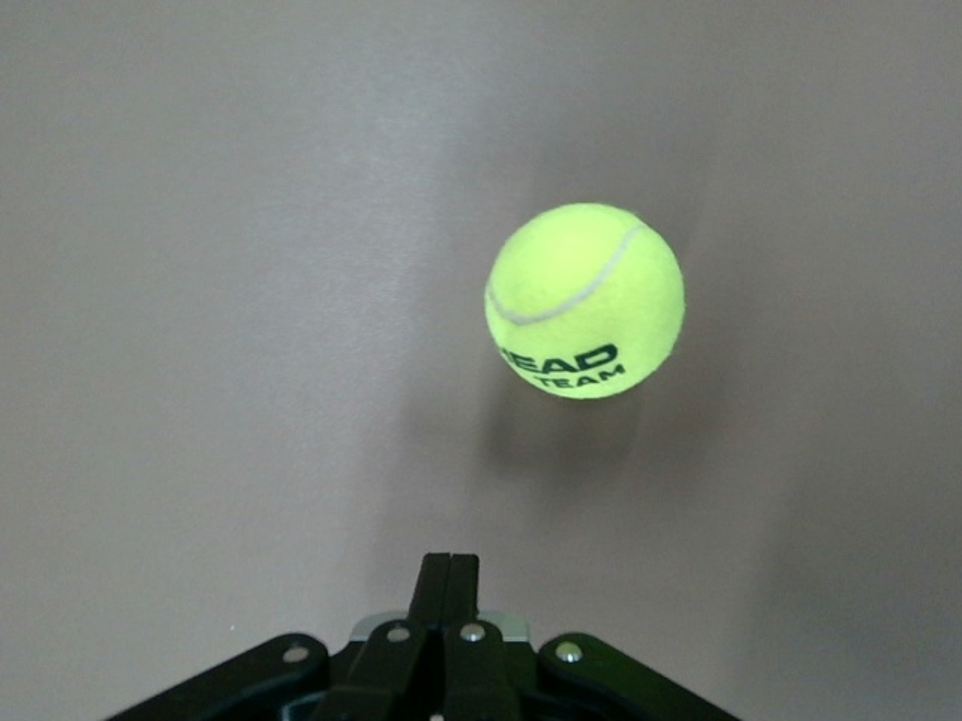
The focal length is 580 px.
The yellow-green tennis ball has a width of 6.3 cm.
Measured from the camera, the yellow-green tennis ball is 17.3 cm away.
